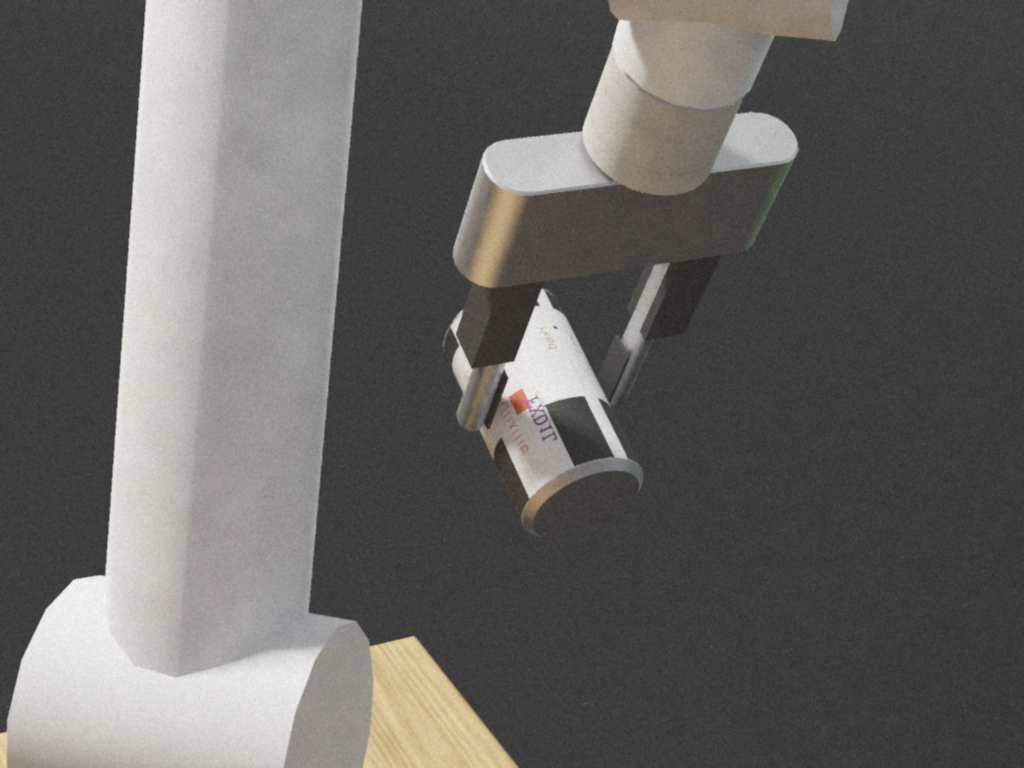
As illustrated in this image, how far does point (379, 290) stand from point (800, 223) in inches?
30.45

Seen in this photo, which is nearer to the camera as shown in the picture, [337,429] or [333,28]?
[333,28]

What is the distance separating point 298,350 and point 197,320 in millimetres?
31

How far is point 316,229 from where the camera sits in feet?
1.879

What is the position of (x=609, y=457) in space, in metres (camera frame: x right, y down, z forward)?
(0.048, 0.036, 0.965)

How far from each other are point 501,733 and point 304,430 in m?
1.438

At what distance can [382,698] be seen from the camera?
0.948 metres

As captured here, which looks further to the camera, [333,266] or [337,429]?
[337,429]

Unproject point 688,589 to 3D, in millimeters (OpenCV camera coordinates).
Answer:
(202, 235, 2243)

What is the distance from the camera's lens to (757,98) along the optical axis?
157.27 inches

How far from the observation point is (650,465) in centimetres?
251.9

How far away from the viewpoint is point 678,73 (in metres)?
0.798

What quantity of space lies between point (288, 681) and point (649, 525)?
5.965 feet

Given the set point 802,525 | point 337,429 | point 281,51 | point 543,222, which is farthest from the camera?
point 337,429

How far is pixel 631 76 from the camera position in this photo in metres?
0.813

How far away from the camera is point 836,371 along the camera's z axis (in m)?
2.795

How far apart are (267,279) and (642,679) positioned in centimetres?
156.3

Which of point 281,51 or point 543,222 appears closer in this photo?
point 281,51

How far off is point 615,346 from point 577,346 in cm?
2.5

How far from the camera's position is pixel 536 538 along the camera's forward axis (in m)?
2.341

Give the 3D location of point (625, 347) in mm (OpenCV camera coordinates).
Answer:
(58, -19, 996)

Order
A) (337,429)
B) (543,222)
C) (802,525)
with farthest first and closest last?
1. (337,429)
2. (802,525)
3. (543,222)

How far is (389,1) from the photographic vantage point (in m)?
4.638
